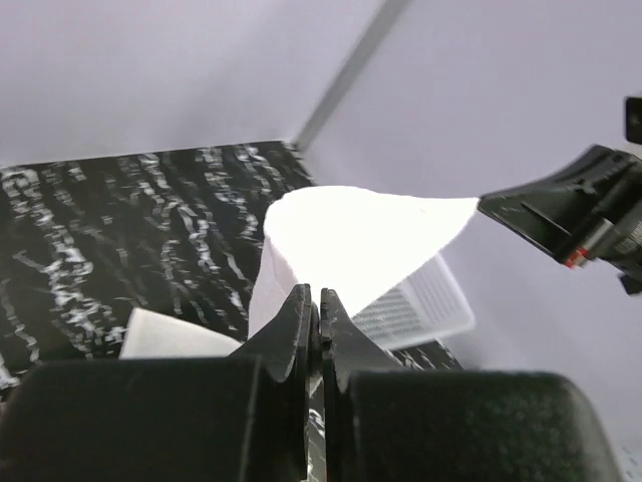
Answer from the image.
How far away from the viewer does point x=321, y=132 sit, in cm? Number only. 102.4
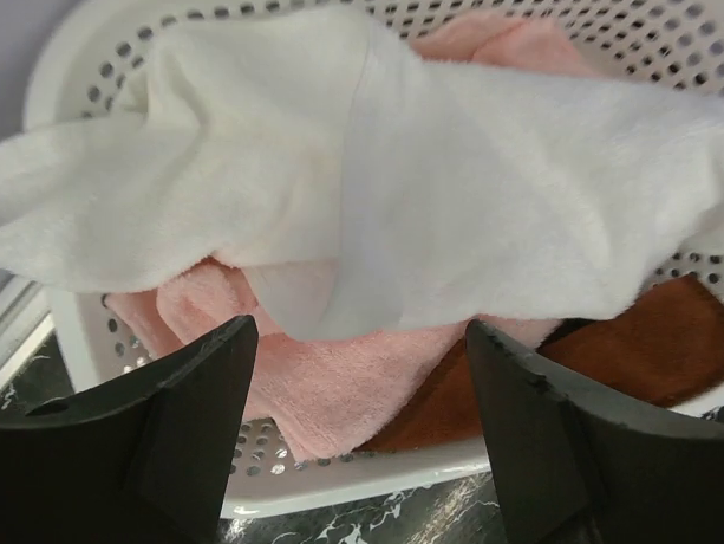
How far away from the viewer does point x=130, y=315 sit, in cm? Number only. 21.9
